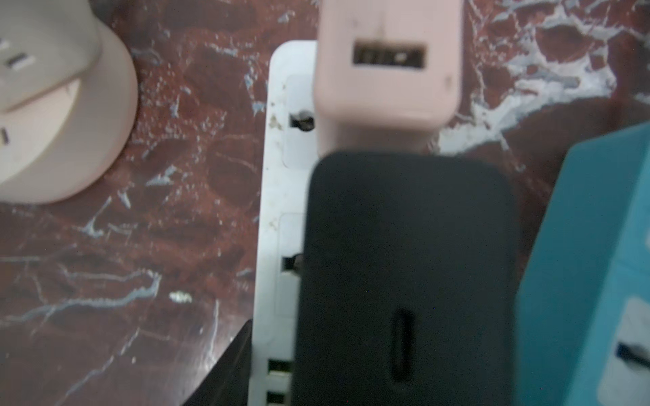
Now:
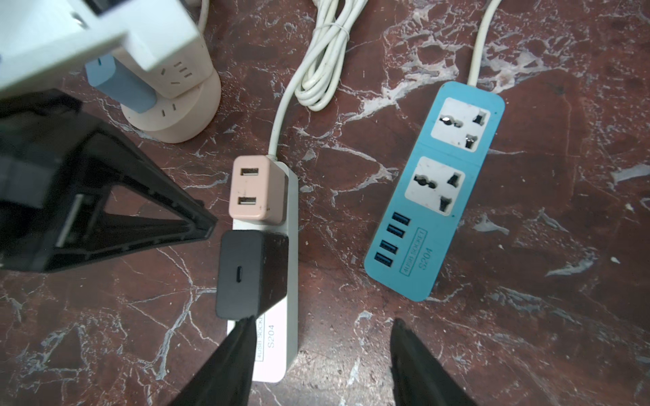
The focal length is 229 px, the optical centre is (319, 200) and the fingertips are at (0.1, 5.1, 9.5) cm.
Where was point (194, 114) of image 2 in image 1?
[71, 143]
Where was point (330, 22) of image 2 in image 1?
out of view
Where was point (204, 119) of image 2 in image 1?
[102, 153]
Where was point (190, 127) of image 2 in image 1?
[69, 171]
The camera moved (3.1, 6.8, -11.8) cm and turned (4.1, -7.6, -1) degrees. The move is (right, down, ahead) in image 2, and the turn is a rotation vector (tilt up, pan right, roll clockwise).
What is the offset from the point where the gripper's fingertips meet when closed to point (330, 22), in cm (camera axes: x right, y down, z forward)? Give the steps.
In image 1: out of view, so can't triangulate
Depth by eye: about 21.7 cm
Right of the camera: about 1.0 cm
Down from the camera: about -15.8 cm
From the fingertips = (right, down, depth) - fingertips = (1.0, -15.8, 21.7) - (0.1, 5.1, 9.5) = (0.9, -20.9, 12.2) cm
If I closed now, would that point be between the fingertips? no
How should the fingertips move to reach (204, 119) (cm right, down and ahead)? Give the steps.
In image 1: (102, 153)
Lens distortion: small
Without the rotation = (102, 153) rotated by (-4.1, 7.6, 1) degrees = (156, 171)
Parallax in y = 171 - 119 = 52 px
Pixels from centre = 171 - 200 = -29 px
Depth = (focal length * move down - pixels from centre * move ahead) / parallax = (229 * 6.8 - (-29) * (-11.8)) / 52 = (1557.2 - 342.2) / 52 = 1215 / 52 = 23.4 cm
Right of the camera: about -11.7 cm
Down from the camera: about -7.7 cm
From the fingertips = (right, down, depth) - fingertips = (-11.7, -7.7, 23.4) - (0.1, 5.1, 9.5) = (-11.8, -12.8, 13.9) cm
If I closed now, would that point be between the fingertips? no
